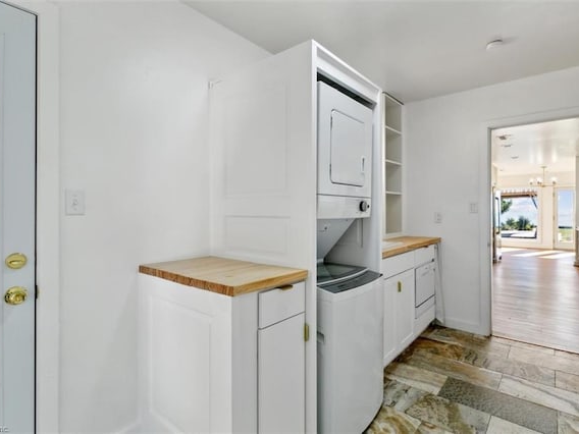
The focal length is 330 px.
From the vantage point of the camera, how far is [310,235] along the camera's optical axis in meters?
1.49

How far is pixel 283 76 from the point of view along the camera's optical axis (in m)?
1.57

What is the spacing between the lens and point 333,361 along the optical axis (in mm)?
1535

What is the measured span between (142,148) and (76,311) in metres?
0.81

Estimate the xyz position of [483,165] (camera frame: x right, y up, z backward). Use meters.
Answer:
(1.80, 0.48, -2.97)

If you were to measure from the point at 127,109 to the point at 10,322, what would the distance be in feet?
3.37

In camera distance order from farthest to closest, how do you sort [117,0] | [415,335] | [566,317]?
[566,317]
[415,335]
[117,0]

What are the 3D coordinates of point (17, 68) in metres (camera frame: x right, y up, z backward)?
(-1.05, 0.57, -1.29)

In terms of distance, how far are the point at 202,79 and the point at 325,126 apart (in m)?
0.85

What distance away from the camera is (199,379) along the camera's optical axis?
1.33 m

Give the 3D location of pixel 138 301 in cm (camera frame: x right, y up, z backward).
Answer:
(-76, -42, -166)

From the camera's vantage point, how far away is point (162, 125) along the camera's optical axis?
69.0 inches

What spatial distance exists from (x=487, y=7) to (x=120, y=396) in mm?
2795

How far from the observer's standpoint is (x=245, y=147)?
1751 mm

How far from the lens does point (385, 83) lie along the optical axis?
289 centimetres

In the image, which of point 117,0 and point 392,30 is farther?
point 392,30

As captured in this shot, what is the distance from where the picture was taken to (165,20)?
1.76 m

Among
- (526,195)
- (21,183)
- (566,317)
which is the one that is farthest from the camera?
(526,195)

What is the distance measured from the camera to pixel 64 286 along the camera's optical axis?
1.43 metres

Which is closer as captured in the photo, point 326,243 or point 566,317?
point 326,243

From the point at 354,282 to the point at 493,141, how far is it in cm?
487

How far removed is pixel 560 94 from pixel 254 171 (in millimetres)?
2660
